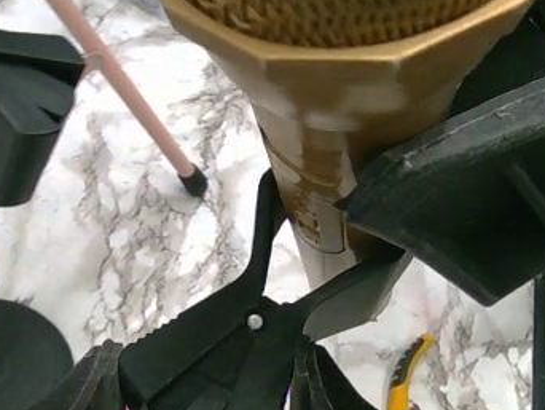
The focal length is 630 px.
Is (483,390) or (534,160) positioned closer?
(534,160)

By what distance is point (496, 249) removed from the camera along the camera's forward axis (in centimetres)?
13.9

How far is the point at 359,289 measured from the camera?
15.6 cm

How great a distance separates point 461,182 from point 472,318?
0.441 meters

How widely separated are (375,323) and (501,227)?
368 mm

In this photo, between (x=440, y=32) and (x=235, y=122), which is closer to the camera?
(x=440, y=32)

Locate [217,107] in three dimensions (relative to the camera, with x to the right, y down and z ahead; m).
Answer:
(-0.053, -0.092, 0.614)

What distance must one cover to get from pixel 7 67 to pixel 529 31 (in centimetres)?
15.9

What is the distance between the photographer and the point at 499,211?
0.130 meters

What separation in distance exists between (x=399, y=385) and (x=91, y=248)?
24.9 cm

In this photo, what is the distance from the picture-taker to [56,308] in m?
0.419

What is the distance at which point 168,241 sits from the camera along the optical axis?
1.596 feet

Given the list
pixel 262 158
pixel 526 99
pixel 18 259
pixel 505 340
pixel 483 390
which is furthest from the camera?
pixel 262 158

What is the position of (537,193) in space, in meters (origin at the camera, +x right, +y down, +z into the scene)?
(0.052, -0.002, 0.127)

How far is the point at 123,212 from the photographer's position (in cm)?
49.4

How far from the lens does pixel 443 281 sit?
542 mm

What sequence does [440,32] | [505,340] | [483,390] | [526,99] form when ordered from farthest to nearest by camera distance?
[505,340]
[483,390]
[526,99]
[440,32]

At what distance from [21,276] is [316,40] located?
0.393m

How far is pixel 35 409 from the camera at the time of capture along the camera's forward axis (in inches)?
3.75

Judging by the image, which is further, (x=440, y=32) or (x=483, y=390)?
(x=483, y=390)

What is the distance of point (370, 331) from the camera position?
48.3cm

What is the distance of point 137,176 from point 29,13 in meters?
0.237

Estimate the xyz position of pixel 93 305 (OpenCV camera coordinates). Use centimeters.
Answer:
(-12.6, 7.1, 42.9)
